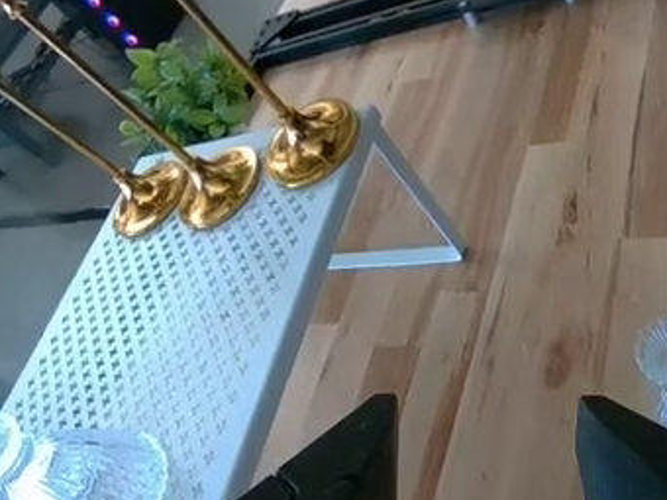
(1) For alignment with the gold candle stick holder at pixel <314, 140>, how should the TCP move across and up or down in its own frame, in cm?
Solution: Go 7.9 cm to the left and 2.8 cm up.
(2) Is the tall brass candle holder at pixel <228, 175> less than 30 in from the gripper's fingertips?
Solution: yes
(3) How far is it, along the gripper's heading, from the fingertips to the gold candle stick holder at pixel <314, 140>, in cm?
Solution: Approx. 30.3 cm.
